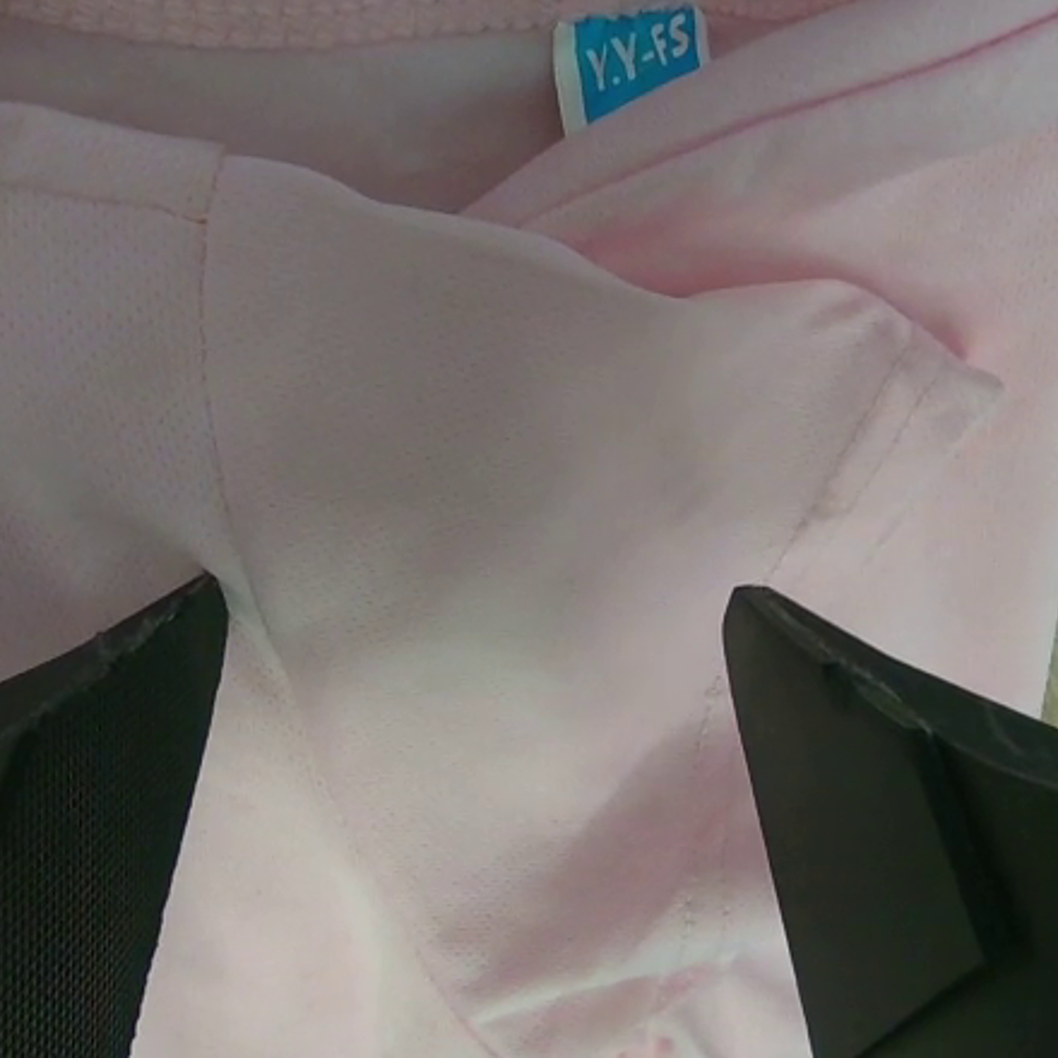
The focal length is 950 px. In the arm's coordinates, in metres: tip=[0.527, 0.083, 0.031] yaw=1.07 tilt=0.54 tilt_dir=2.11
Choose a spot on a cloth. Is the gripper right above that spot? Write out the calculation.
Cloth: at (453, 503)
Where the gripper would land: (472, 585)
Gap right in the image ≈ -0.003 m
Gap up in the image ≈ 0.014 m
Image right, in the arm's axes = (cos(yaw), sin(yaw)) = (cos(1.07), sin(1.07)) = (0.480, 0.877)
Image up, in the arm's axes = (-sin(yaw), cos(yaw)) = (-0.877, 0.480)
Move = gap right × image right + gap up × image up = -0.003 × (0.480, 0.877) + 0.014 × (-0.877, 0.480) = (-0.014, 0.004) m
New position = tip + move = (0.527, 0.083) + (-0.014, 0.004) = (0.513, 0.087) m
Distance to move = √((-0.014)² + 0.004²) = 0.015 m
Lined up (within 0.02 m)? 0.015 < 0.02, so yes
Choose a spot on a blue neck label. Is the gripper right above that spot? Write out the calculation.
Blue neck label: at (597, 70)
Where the gripper would land: (472, 585)
Gap right in the image ≈ 0.020 m
Gap up in the image ≈ 0.077 m
Image right, in the arm's axes = (cos(yaw), sin(yaw)) = (cos(1.07), sin(1.07)) = (0.480, 0.877)
Image up, in the arm's axes = (-sin(yaw), cos(yaw)) = (-0.877, 0.480)
Move = gap right × image right + gap up × image up = 0.020 × (0.480, 0.877) + 0.077 × (-0.877, 0.480) = (-0.058, 0.054) m
New position = tip + move = (0.527, 0.083) + (-0.058, 0.054) = (0.469, 0.137) m
Distance to move = √((-0.058)² + 0.054²) = 0.079 m
Lined up (within 0.02 m)? 0.079 ≥ 0.02, so no
